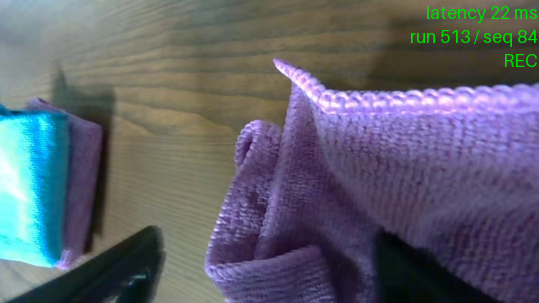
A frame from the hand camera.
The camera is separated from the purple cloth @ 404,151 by 3 inches.
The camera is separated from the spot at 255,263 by 4 inches.
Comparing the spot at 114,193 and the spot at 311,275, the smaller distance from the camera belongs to the spot at 311,275.
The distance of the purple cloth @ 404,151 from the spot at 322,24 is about 3 inches.
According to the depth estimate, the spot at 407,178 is 4 inches from the camera.
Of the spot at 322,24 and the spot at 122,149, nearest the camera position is the spot at 322,24.
